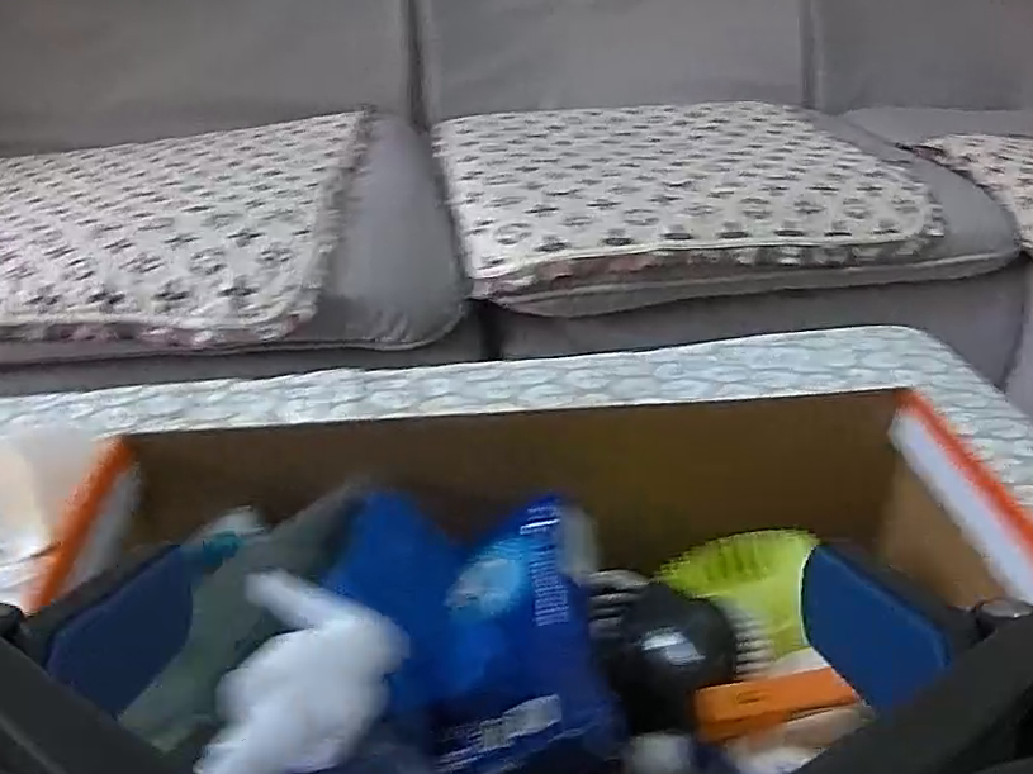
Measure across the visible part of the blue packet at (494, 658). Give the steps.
Real size ~ 4.0 cm
Edges: (440, 667), (589, 643)
Size in pixels = sqrt((589 - 440)**2 + (667 - 643)**2) = 151 px
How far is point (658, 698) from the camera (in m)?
0.236
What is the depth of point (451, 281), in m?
0.988
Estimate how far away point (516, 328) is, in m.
1.009
